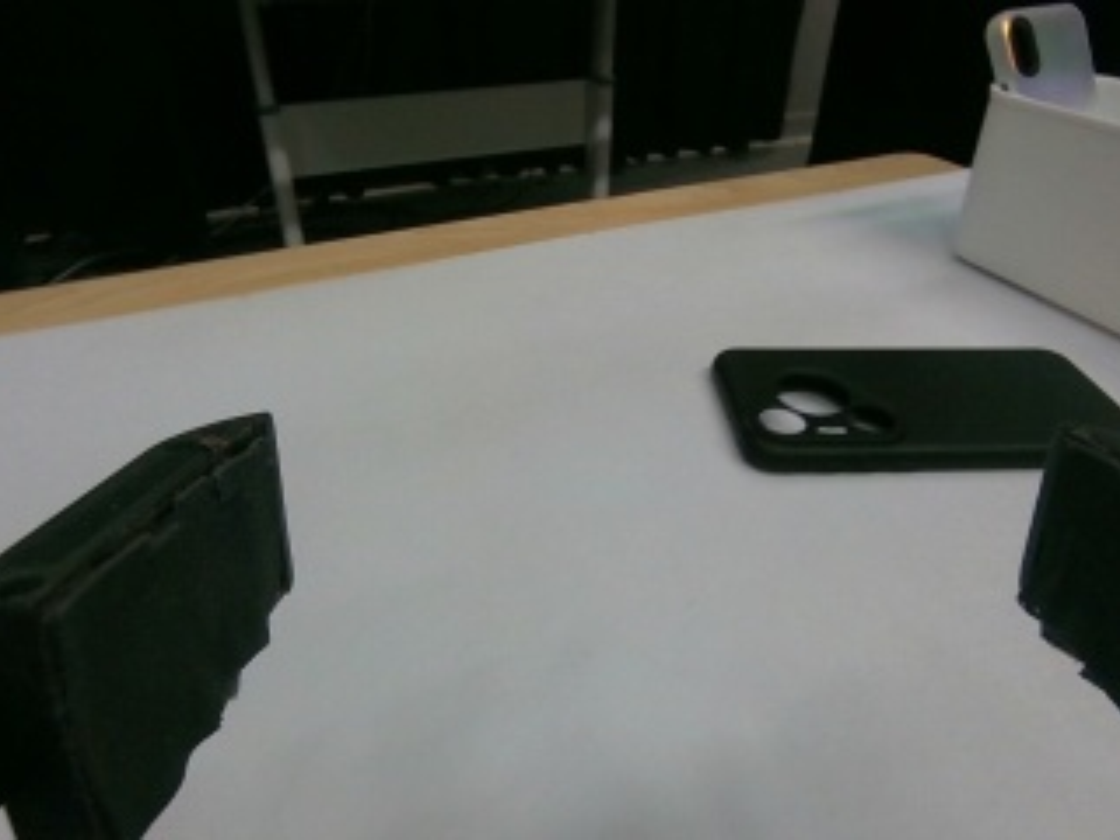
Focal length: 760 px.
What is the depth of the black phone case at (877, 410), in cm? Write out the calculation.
Actual size ≈ 16.5 cm
Endpoints: (726, 412), (1118, 407)
Size in the image = √((1118 - 726)² + (412 - 407)²) = 392 px
Depth = focal length · actual size / size in the image = 760 · 16.5 / 392 = 32.0 cm
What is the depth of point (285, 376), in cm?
32.6
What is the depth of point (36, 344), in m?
0.34
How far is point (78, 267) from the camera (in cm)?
170.1
